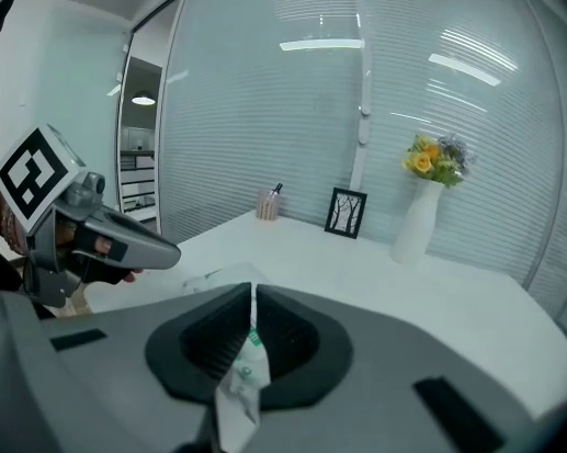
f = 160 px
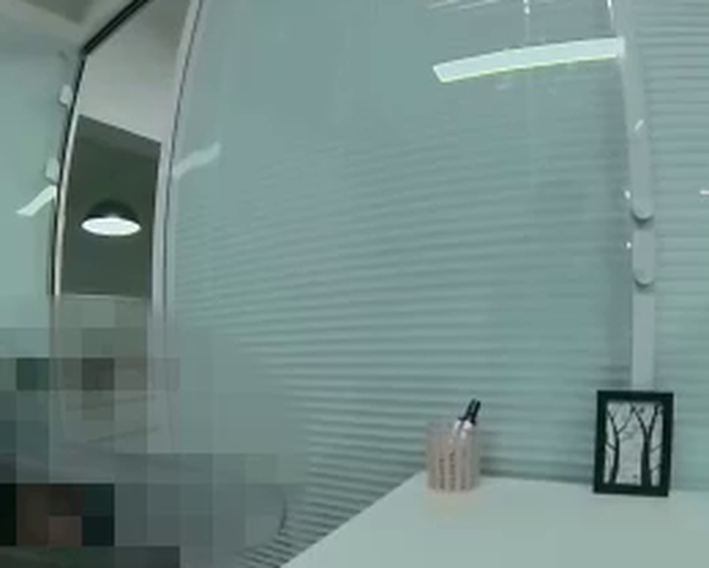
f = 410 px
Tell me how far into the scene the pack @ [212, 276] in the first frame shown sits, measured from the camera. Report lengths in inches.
Approx. 8.4in.

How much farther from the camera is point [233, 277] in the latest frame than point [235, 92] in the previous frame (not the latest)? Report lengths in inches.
16.3in.

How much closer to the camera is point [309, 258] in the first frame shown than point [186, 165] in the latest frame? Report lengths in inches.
28.9in.

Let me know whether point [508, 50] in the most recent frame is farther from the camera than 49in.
No.

